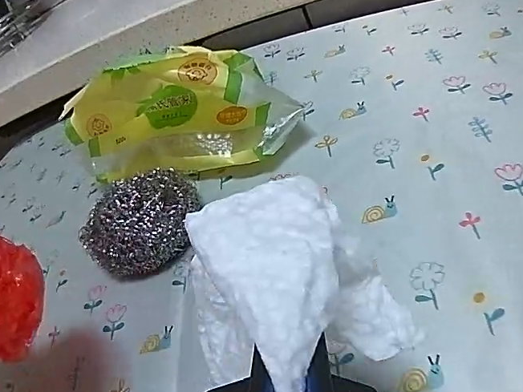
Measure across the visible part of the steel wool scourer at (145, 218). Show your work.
Actual size ≈ 7.5 cm
Opposite edges: (113, 277), (172, 170)
Size in pixels = √((172 - 113)² + (277 - 170)²) = 122 px
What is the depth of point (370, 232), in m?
0.25
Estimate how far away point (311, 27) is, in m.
0.46
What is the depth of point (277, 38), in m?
0.47
